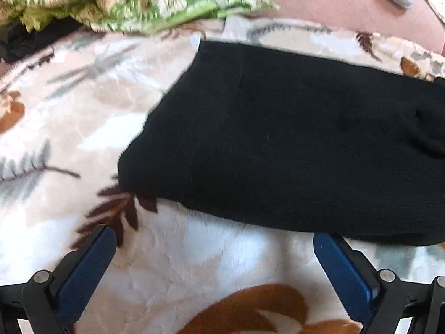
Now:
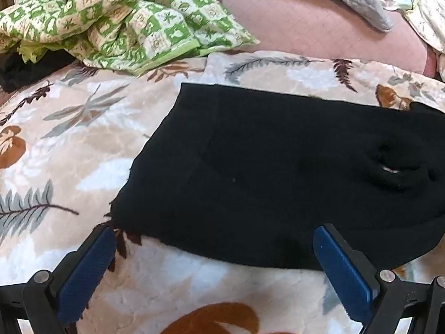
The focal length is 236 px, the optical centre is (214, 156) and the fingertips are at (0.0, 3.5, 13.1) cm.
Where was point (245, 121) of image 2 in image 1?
[274, 77]
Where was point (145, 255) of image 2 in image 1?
[162, 225]
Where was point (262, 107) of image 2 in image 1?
[289, 66]
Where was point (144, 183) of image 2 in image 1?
[160, 136]
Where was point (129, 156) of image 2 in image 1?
[142, 111]
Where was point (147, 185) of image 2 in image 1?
[164, 139]
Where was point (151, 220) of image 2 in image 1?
[169, 183]
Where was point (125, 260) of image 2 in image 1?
[137, 232]
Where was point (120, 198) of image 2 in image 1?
[131, 157]
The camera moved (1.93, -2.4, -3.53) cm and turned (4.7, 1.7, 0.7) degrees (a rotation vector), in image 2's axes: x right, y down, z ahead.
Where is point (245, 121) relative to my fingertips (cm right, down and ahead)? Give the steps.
Match in image 1: (274, 77)
Lens distortion: too large to triangulate
Depth ≈ 28.3 cm
Right of the camera ≈ 3.9 cm
Down from the camera ≈ -4.3 cm
Offset = (right, down, depth) - fingertips = (3.9, -4.3, 28.3) - (0.0, 3.5, 13.1) = (3.9, -7.8, 15.2) cm
Would closing now pinch that exact spot? no
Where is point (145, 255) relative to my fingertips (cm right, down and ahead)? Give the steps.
Match in image 1: (162, 225)
Lens distortion: too large to triangulate
Depth ≈ 17.5 cm
Right of the camera ≈ -5.6 cm
Down from the camera ≈ 8.1 cm
Offset = (right, down, depth) - fingertips = (-5.6, 8.1, 17.5) - (0.0, 3.5, 13.1) = (-5.6, 4.6, 4.4) cm
Would closing now pinch that exact spot? no
